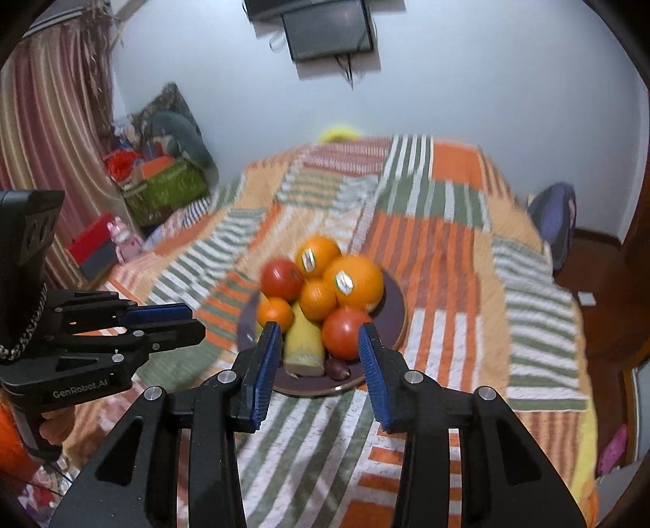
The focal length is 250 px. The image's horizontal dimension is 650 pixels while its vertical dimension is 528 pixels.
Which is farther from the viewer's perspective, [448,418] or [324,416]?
[324,416]

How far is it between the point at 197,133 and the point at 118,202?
71.7cm

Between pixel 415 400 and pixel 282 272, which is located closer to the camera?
pixel 415 400

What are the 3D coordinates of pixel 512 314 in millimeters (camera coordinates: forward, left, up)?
(219, -222, -52)

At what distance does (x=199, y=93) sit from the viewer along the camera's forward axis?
1150 millimetres

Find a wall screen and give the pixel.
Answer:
[328, 29]

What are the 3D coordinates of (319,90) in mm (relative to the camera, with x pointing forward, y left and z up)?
(1034, -7, 899)

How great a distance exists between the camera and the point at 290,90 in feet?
3.496

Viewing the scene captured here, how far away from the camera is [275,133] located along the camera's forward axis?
4.157 feet

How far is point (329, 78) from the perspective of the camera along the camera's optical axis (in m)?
0.973

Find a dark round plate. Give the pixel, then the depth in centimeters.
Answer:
(396, 312), 24.9 centimeters

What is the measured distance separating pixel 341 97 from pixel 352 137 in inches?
8.86

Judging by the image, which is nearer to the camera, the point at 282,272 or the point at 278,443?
the point at 278,443

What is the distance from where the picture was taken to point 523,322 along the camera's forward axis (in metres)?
0.207

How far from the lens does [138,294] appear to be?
1.201 ft

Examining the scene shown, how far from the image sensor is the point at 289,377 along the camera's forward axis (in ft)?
0.756

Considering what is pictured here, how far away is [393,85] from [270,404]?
1.284 m

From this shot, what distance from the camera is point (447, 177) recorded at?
0.429m

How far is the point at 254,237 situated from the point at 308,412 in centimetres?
33.1
